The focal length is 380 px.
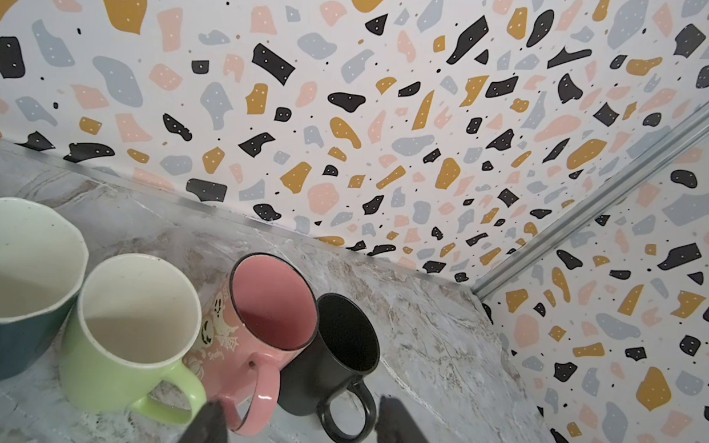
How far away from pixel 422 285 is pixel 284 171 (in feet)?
1.17

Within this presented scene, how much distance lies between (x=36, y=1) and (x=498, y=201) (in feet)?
2.34

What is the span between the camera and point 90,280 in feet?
0.78

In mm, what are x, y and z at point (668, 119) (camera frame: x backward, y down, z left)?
(-719, -164, -520)

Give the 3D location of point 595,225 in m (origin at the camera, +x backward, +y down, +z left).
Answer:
(-0.818, 0.004, -0.460)

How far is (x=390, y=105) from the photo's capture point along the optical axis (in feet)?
1.71

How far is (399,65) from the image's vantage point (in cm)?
48.3

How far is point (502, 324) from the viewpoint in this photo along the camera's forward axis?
903 mm

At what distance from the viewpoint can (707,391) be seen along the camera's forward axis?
0.67 meters

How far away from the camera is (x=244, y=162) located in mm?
507

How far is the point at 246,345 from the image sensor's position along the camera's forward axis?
0.28 metres

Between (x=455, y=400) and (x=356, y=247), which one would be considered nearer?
(x=455, y=400)

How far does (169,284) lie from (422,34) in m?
0.38

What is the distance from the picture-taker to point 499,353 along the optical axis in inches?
30.87

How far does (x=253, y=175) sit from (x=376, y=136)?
0.18 metres

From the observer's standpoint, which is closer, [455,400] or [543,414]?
[455,400]

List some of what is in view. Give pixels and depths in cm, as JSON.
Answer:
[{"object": "pink mug", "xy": [266, 313], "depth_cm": 36.9}]

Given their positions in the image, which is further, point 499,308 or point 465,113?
point 499,308
